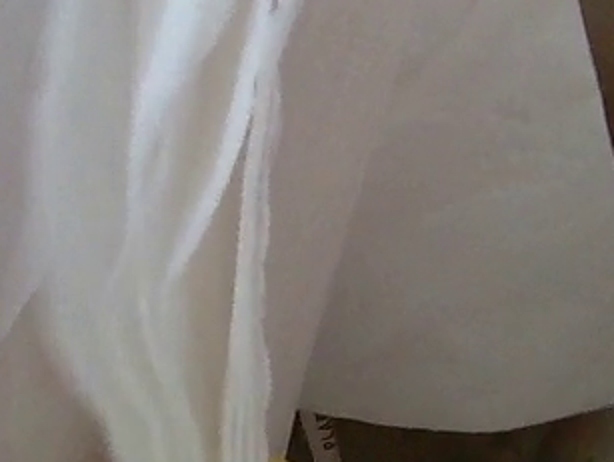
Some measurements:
the surface at (241, 165) z distance from camera: 3.0 inches
depth reading for the surface at (227, 231): 3.0 inches
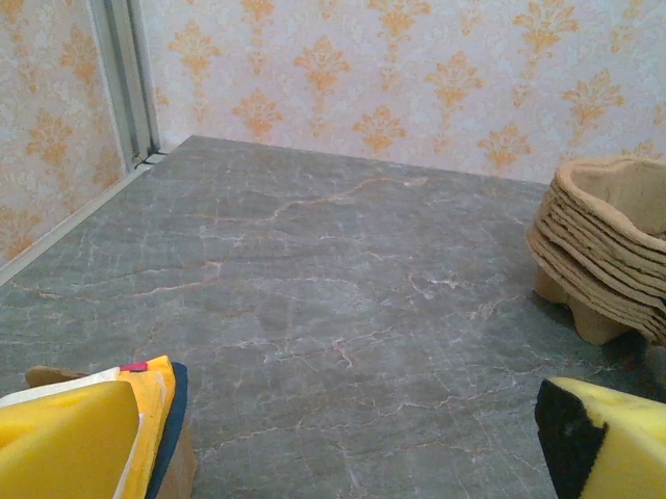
the surface at (181, 470) z distance from camera: 5.9 inches
depth reading for the surface at (573, 393): 3.2 inches
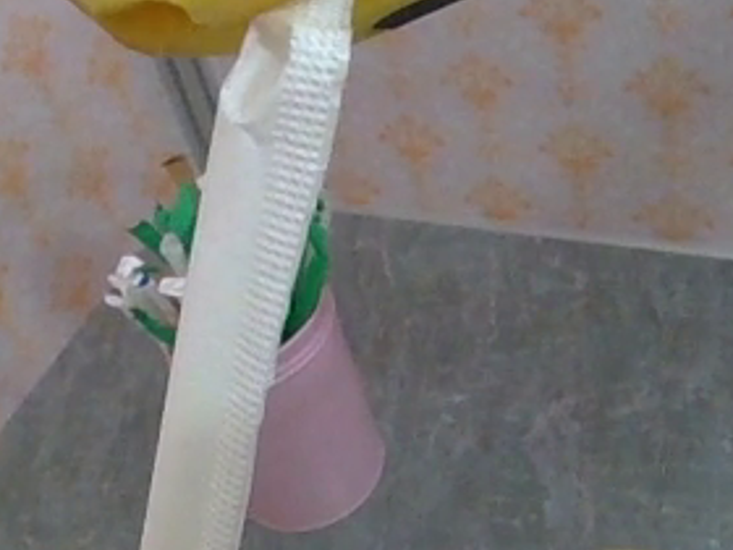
the surface at (213, 27) z distance from camera: 3.1 inches
depth reading for the surface at (1, 383): 30.9 inches
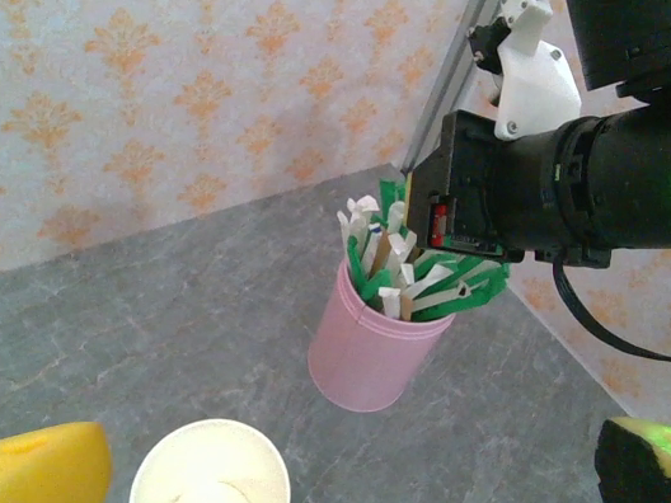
the surface at (325, 443) z distance from camera: 18.0 inches
depth reading for the surface at (347, 131): 25.8 inches
